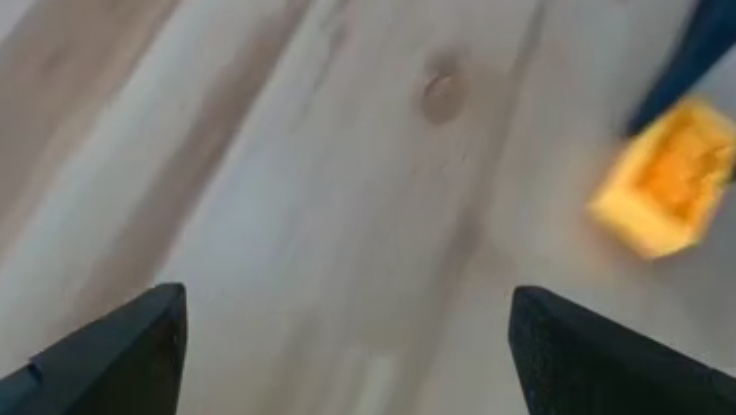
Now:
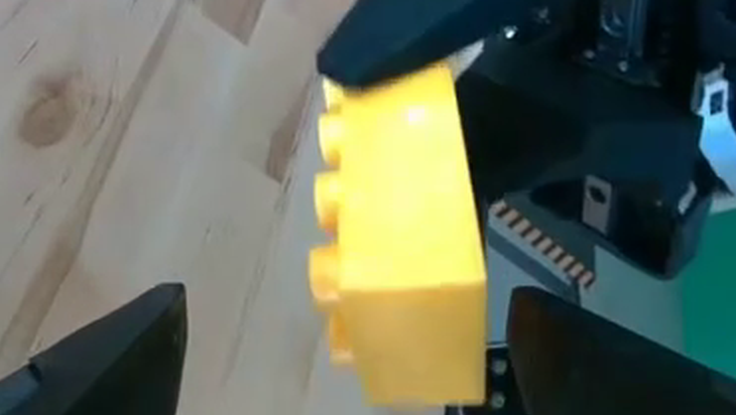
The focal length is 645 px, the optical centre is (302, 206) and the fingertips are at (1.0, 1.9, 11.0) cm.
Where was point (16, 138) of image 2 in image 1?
[419, 116]
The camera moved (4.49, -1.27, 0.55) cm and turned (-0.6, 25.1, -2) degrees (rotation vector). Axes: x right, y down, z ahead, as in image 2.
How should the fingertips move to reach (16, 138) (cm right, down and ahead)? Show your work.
Same point in image 1: (419, 116)
Lens distortion: small
With the camera's turn undone = (419, 116) rotated by (0.6, -25.1, 2) degrees = (135, 107)
Disparity in x = 135 - 16 = 119 px
Pixels from centre = 135 - 302 = -167 px
Depth = (focal length * move right - pixels from centre * move ahead) / disparity = (645 * 4.49 - (-167) * 0.55) / 119 = (2896.05 - (-91.85)) / 119 = 2987.9 / 119 = 25.1 cm
Right of the camera = (x - centre x) * depth / focal length = (16 - 302) * 25.1 / 645 = -11.1 cm
Down from the camera = (y - centre y) * depth / focal length = (138 - 206) * 25.1 / 645 = -2.6 cm
From the fingertips = (right, down, depth) - fingertips = (-11.1, -2.6, 25.1) - (1.0, 1.9, 11.0) = (-12.1, -4.5, 14.1) cm
Between the fingers? no
